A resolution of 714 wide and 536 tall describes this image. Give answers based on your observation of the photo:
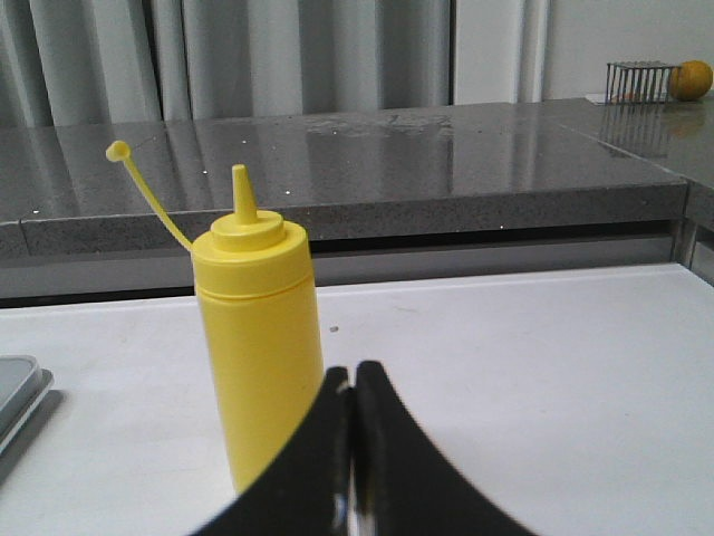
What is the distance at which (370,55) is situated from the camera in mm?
1119

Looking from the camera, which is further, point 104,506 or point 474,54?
point 474,54

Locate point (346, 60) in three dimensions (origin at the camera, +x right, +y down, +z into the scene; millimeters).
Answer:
(-15, -409, 1162)

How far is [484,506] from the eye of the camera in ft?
0.22

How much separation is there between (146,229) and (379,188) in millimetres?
250

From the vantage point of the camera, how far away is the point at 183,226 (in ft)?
1.87

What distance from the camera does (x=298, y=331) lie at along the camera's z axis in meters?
0.29

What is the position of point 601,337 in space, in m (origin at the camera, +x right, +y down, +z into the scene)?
(0.217, 0.072, 0.484)

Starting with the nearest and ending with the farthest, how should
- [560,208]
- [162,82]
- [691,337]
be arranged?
[691,337], [560,208], [162,82]

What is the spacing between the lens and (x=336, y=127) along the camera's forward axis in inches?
38.06

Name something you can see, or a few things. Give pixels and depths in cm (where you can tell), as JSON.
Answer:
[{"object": "bottle", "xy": [259, 346], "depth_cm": 28.3}, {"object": "wire basket", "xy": [642, 80]}, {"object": "yellow fruit", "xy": [692, 78], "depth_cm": 101.0}, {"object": "scale", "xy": [21, 390], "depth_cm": 40.1}]

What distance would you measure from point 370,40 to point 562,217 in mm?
682

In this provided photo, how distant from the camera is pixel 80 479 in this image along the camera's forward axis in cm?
36.3

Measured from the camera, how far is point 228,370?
0.29 metres

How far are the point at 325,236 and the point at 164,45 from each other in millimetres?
721

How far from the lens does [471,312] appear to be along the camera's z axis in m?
0.54

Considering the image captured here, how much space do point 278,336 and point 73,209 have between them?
40.8cm

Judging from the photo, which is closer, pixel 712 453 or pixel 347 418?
pixel 347 418
